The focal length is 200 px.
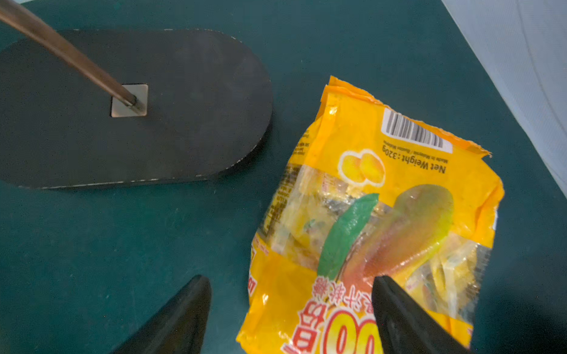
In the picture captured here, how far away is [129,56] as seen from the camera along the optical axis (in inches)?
6.57

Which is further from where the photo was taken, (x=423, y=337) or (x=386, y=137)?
(x=386, y=137)

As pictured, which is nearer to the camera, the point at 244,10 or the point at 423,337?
the point at 423,337

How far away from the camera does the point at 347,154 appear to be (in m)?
0.124

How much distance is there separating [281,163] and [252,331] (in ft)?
0.373

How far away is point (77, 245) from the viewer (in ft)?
0.520

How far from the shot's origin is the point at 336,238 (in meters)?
0.122

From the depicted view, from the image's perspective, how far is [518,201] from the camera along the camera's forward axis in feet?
0.628

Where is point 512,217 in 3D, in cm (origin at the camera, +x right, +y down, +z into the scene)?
(21.8, 3.6, 18.8)

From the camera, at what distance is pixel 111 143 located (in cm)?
15.3

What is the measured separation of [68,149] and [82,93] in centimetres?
4.2

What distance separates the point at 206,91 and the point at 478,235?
0.213 metres

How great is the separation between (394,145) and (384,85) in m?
0.101

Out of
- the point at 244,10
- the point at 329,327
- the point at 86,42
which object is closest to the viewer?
the point at 329,327

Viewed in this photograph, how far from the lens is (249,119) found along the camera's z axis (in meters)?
0.165

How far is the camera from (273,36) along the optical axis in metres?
0.203

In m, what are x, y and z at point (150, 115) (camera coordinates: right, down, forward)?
(-0.102, -0.045, 0.159)

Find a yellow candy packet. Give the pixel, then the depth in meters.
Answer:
(383, 215), 0.127 meters
